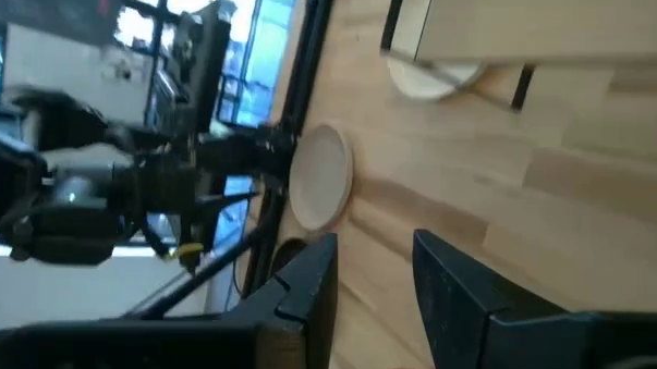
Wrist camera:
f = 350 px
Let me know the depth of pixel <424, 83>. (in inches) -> 18.0 in
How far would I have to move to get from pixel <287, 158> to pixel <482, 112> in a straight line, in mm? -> 420 mm
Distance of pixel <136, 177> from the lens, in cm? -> 36.6 cm
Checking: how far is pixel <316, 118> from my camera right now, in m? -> 0.685 m
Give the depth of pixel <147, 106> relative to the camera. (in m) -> 3.012 m
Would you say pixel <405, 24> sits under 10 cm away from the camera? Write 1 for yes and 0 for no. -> 0
